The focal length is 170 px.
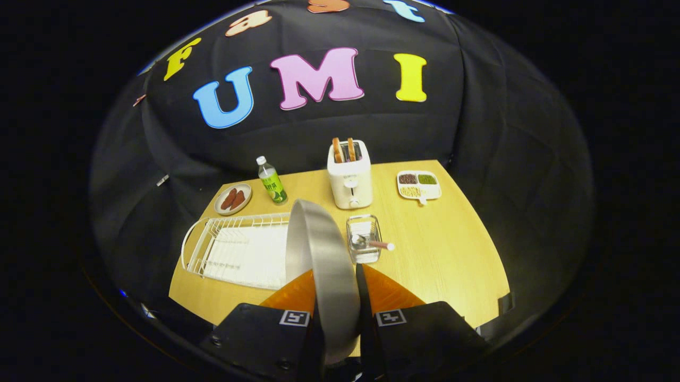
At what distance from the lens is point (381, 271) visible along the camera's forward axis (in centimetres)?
36.6

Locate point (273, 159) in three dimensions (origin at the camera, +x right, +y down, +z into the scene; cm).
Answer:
(-32.5, -20.3, 74.0)

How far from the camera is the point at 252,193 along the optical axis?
0.671 meters

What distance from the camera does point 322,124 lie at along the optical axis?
0.652 metres

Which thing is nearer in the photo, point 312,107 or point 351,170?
point 351,170

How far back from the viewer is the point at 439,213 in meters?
0.472

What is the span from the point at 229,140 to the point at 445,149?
3.646ft

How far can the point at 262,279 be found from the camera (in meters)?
0.364

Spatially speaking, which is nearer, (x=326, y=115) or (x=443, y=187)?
(x=443, y=187)

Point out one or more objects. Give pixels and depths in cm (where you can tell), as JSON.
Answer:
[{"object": "white toaster", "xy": [349, 178], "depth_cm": 45.1}, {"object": "white wire dish rack", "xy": [234, 249]}, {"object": "divided white dish", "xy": [418, 184], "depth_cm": 56.3}, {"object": "grey plate", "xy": [319, 249]}, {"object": "green-labelled bottle", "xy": [272, 181], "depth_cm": 52.2}, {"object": "small clear basket", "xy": [364, 239]}]

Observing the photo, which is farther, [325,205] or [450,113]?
[450,113]

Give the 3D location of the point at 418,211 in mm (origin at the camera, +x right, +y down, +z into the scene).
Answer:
(226, 47, 493)

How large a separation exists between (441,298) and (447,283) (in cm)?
4.6

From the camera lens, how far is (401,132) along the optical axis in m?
0.719

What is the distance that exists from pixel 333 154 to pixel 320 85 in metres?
0.347

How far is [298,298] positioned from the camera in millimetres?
84

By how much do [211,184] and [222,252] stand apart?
0.614 metres

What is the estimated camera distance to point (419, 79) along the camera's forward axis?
0.528 metres
